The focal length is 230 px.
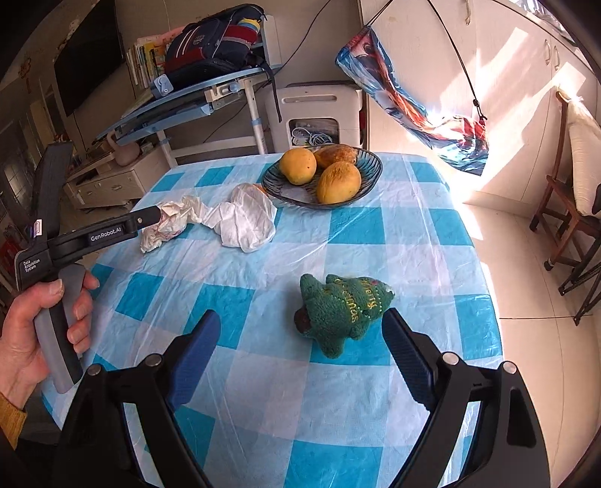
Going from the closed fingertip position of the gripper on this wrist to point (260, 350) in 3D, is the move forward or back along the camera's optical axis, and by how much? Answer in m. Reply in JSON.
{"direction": "forward", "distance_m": 0.026}

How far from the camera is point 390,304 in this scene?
16.3 centimetres

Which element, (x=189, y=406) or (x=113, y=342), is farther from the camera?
(x=113, y=342)

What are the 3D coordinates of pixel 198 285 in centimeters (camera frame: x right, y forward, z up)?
(-9.7, 20.3, -3.2)

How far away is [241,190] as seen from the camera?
259 millimetres

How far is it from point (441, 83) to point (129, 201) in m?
1.791

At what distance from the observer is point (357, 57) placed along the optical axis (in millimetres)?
510

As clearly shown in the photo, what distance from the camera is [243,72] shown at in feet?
1.748

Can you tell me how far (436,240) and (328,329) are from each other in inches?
5.52

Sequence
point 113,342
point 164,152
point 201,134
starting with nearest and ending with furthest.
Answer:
point 113,342 < point 164,152 < point 201,134

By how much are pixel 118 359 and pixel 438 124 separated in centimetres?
93.7

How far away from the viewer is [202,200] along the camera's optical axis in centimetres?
30.1

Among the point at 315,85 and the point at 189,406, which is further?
the point at 315,85

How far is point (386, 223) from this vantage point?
222mm

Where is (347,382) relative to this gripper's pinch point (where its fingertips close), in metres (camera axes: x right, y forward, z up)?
(0.029, 0.001, -0.048)

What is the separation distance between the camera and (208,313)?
10.4 cm

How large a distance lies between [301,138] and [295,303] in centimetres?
84.0

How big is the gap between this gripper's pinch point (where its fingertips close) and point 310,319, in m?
0.018

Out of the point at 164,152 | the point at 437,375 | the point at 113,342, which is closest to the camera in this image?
the point at 437,375

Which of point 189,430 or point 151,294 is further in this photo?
point 151,294

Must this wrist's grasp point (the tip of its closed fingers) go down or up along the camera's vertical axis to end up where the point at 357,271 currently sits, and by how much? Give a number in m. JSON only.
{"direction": "up", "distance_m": 0.020}

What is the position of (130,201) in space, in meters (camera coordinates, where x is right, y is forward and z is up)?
(-1.164, 1.245, 0.343)

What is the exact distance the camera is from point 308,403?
0.407ft

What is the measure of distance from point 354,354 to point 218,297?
12.1 centimetres

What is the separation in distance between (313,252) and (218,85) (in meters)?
0.679

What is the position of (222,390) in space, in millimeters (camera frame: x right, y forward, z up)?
(-55, 135, -98)

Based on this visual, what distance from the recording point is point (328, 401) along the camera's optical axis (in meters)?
0.123
